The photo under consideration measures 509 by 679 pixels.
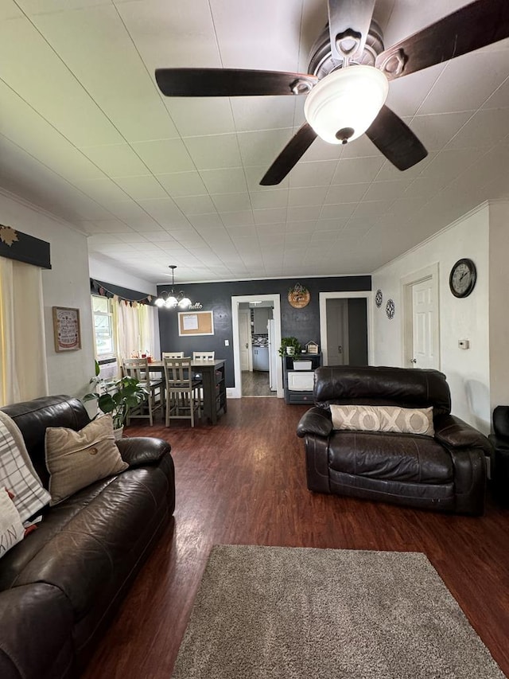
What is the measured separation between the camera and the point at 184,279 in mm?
5848

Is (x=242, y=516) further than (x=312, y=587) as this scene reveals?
Yes

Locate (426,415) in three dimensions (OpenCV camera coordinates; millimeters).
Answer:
(1493, 662, 2441)

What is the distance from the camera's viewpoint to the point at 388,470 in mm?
2150

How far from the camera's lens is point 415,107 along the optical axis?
1.46 meters

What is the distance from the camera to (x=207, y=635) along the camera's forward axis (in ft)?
4.20

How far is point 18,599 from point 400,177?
3.05m

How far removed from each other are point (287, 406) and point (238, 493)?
3.00m

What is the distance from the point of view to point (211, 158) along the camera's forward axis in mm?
1810

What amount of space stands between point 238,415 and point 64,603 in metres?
3.90

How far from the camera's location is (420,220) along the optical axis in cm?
296

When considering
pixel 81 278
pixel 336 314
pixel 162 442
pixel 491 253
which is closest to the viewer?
pixel 162 442

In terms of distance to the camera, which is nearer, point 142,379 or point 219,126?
point 219,126

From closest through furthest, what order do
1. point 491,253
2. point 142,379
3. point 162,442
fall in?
1. point 162,442
2. point 491,253
3. point 142,379

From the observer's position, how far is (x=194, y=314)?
245 inches

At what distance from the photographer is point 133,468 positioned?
1.95 m

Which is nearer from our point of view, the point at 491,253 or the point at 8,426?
the point at 8,426

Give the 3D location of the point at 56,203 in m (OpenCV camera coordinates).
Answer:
(-1.67, -1.14, 2.37)

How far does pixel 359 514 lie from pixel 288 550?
2.21 feet

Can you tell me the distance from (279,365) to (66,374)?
4097mm

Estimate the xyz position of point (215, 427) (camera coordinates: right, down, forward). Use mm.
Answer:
(-587, 1331, 4285)

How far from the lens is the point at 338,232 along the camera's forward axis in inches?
131

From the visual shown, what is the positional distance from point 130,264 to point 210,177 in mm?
2992
